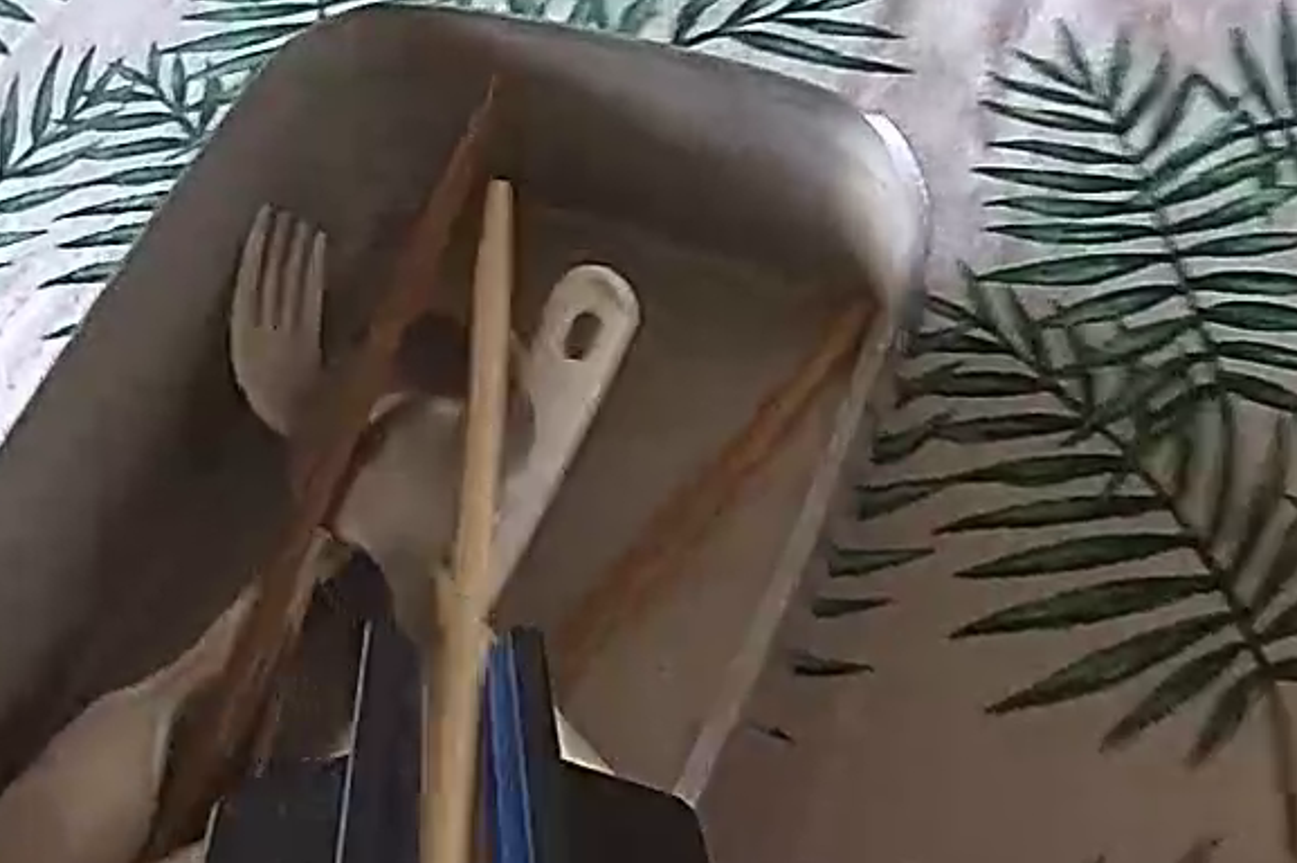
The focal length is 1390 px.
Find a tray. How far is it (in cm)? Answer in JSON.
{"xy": [749, 201], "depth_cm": 24.7}
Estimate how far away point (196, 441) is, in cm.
24.9
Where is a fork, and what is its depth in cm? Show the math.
Location: (288, 261)
Edges: (273, 432), (280, 209)
Apparent size = sqrt((280 - 273)^2 + (432 - 209)^2) = 223 px
Real size: about 4.3 cm
Distance = focal length * real size / apparent size = 1390 * 4.3 / 223 = 26.8 cm
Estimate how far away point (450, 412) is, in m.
0.252
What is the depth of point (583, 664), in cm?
22.9
